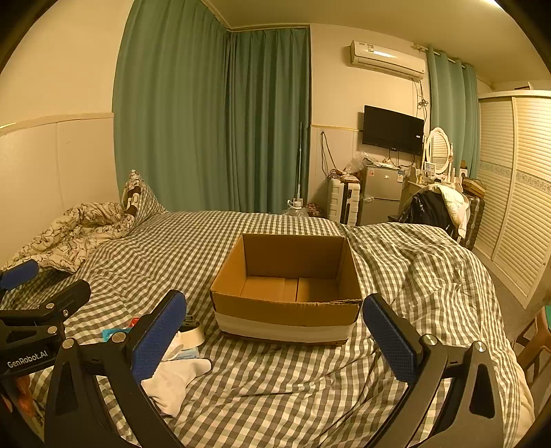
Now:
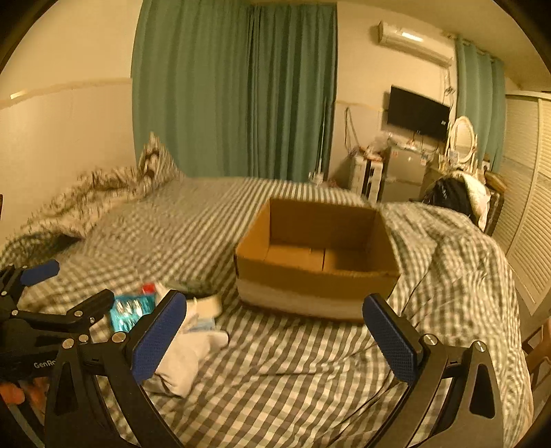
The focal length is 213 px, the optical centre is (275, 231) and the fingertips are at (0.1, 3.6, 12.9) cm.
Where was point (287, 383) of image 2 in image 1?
[266, 402]
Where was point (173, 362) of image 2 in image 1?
[161, 385]
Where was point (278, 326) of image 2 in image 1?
[256, 352]
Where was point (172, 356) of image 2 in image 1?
[160, 380]
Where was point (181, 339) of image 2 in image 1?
[167, 366]
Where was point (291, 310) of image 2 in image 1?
[266, 338]
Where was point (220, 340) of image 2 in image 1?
[204, 367]
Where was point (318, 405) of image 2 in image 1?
[295, 420]
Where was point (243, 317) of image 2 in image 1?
[224, 345]
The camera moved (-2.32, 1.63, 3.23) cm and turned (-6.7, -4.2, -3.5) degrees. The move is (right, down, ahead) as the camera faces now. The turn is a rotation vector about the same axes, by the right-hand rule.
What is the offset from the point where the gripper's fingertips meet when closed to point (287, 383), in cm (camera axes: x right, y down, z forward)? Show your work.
Same point in image 1: (266, 402)
Lens distortion: too large to triangulate
Depth ≈ 20.5 cm
Right of the camera ≈ 1.5 cm
Down from the camera ≈ 18.1 cm
Offset = (right, down, depth) - fingertips = (1.5, 18.1, 20.5) - (0.1, 3.6, 12.9) = (1.4, 14.5, 7.6) cm
Is that point where the fingertips would close? no
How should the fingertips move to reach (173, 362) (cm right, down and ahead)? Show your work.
Same point in image 1: (161, 385)
Lens distortion: too large to triangulate
Depth ≈ 18.5 cm
Right of the camera ≈ -11.4 cm
Down from the camera ≈ 14.6 cm
Offset = (right, down, depth) - fingertips = (-11.4, 14.6, 18.5) - (0.1, 3.6, 12.9) = (-11.5, 11.0, 5.6) cm
Is that point where the fingertips would close? no
